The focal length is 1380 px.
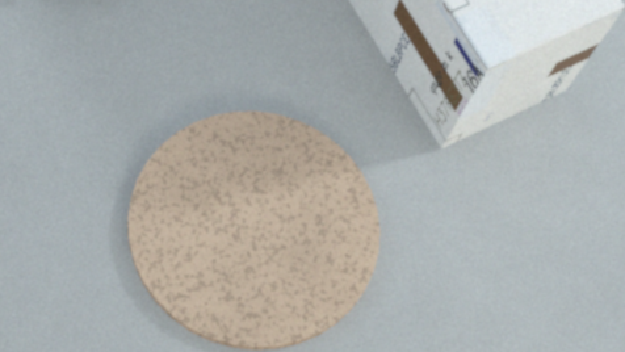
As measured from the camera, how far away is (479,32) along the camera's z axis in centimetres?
51.3

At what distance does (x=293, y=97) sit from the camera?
1.874 feet

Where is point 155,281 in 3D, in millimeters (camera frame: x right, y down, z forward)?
(-60, 40, 526)

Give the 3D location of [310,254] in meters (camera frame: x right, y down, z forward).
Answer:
(-0.001, 0.031, 0.540)

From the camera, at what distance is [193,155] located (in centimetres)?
54.9

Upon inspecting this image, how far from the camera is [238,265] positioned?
53.3 centimetres

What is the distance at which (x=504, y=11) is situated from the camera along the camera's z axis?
0.52 meters

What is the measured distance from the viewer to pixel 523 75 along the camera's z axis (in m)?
0.54

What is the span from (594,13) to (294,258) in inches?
5.85

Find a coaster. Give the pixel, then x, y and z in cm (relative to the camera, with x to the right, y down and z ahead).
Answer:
(254, 230), at (-2.3, 2.1, 54.0)

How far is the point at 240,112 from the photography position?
22.06 inches

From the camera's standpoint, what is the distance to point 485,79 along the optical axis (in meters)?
0.52

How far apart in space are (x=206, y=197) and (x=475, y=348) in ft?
0.40
